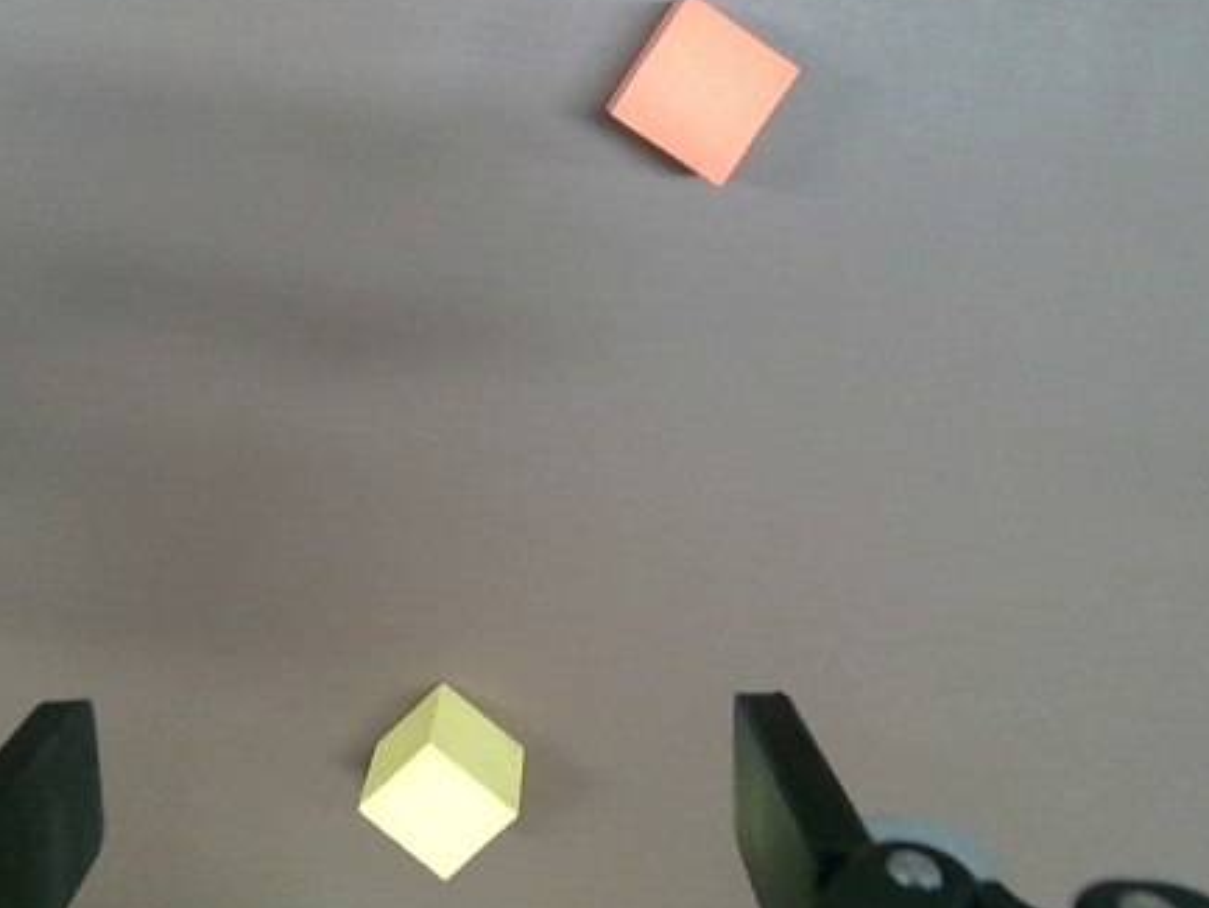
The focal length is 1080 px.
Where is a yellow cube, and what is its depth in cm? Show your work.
Location: (442, 783)
Edges: (390, 836), (499, 728)
Size in the image = sqrt((499 - 390)^2 + (836 - 728)^2) = 153 px
True size ≈ 8.2 cm
Distance from the camera = focal length * true size / size in the image = 1080 * 8.2 / 153 = 57.9 cm
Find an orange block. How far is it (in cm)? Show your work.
Location: (702, 85)
Edges: (662, 149), (742, 28)
Size in the image = sqrt((742 - 662)^2 + (149 - 28)^2) = 145 px
True size ≈ 6.2 cm
Distance from the camera = focal length * true size / size in the image = 1080 * 6.2 / 145 = 46.2 cm
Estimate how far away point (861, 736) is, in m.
0.607
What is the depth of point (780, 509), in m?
0.578
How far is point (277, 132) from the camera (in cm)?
55.0
